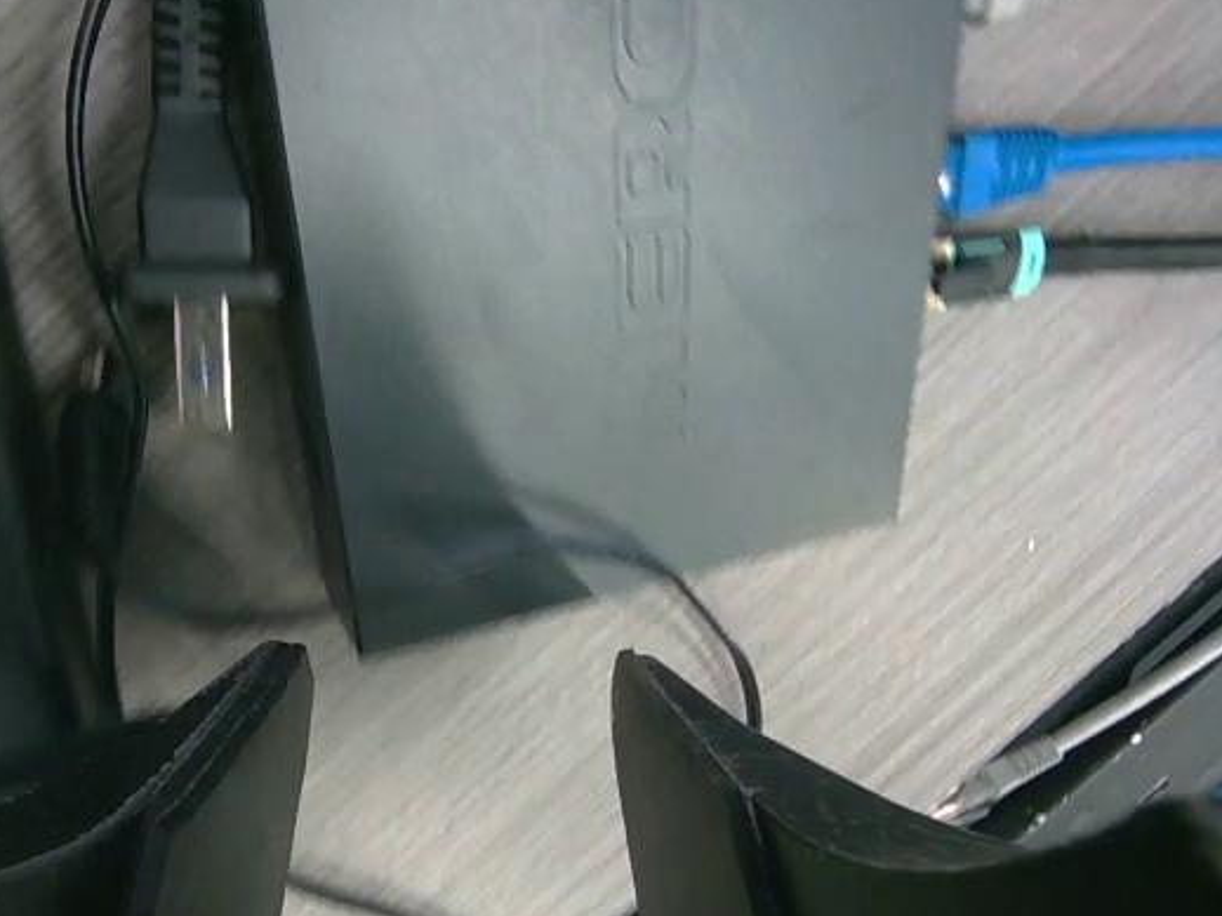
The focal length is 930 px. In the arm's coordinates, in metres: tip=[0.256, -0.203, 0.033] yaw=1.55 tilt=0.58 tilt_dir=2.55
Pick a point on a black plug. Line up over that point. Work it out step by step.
Black plug: at (196, 267)
Spot straight below the gripper: (418, 611)
Gap right in the image: about -0.034 m
Gap up in the image: about 0.063 m
Image right, in the arm's axes = (cos(yaw), sin(yaw)) = (cos(1.55), sin(1.55)) = (0.021, 1.000)
Image up, in the arm's axes = (-sin(yaw), cos(yaw)) = (-1.000, 0.021)
Move = gap right * image right + gap up * image up = -0.034 * (0.021, 1.000) + 0.063 * (-1.000, 0.021) = (-0.064, -0.033) m
Target = tip + move = (0.256, -0.203) + (-0.064, -0.033) = (0.192, -0.236) m
Distance to move = sqrt((-0.064)^2 + (-0.033)^2) = 0.072 m
Lined up already (within 0.02 m)? 0.072 >= 0.02, so no
